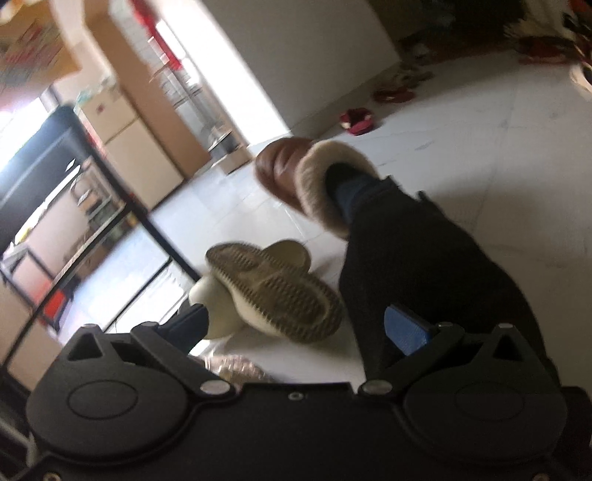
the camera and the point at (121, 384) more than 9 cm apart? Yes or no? No
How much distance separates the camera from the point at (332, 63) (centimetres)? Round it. 105 cm.
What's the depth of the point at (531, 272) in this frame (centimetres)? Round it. 22 cm or so.
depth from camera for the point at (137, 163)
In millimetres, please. Approximately 2208 mm.
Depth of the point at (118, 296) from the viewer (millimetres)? 985 mm, roughly.
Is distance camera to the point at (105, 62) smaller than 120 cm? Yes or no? No
